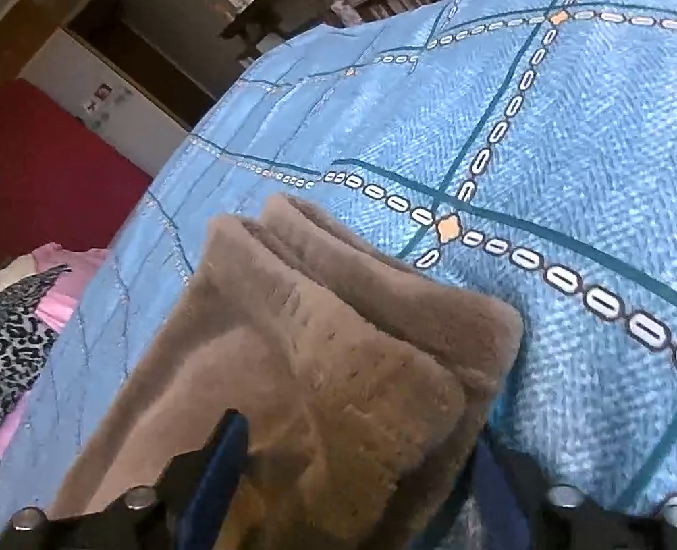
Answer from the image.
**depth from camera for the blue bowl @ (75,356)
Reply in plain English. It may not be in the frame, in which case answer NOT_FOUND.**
NOT_FOUND

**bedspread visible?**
yes

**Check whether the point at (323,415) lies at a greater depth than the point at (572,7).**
no

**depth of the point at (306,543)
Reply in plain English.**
The point at (306,543) sits about 9.6 centimetres away.

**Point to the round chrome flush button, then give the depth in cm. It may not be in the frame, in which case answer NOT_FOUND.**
NOT_FOUND

